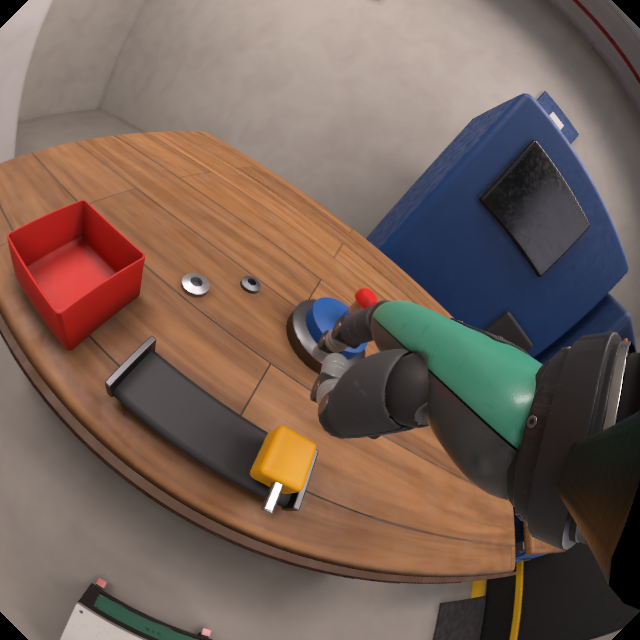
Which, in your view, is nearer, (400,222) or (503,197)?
(503,197)

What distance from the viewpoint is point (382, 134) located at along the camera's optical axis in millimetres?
1893

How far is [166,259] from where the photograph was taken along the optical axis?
355 millimetres

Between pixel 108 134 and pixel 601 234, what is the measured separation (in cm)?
456.3

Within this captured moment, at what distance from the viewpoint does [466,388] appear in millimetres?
68

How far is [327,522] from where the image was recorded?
0.247 m

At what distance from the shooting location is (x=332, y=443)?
0.329 m

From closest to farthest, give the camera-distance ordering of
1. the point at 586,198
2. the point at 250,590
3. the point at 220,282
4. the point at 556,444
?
the point at 556,444, the point at 220,282, the point at 250,590, the point at 586,198

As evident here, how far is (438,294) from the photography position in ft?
4.146

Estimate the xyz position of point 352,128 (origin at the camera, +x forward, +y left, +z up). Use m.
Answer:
(1.925, -0.297, 1.749)

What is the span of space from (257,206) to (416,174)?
6.623 feet

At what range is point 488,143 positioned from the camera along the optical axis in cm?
79.1

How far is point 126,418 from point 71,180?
50.0 cm

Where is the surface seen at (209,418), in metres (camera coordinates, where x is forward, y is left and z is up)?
(0.233, 0.111, -0.099)

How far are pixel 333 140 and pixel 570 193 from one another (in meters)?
2.001

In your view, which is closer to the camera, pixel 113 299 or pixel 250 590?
pixel 113 299

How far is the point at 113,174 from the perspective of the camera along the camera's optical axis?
383 mm

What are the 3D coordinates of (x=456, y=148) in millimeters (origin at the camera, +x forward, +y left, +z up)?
(1139, -791, 994)

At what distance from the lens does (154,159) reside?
1.661 feet

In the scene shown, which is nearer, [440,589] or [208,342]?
[208,342]

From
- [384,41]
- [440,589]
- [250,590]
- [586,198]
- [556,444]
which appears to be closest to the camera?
[556,444]

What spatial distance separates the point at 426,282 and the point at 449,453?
51.22 inches

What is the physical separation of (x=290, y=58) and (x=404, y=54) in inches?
42.14
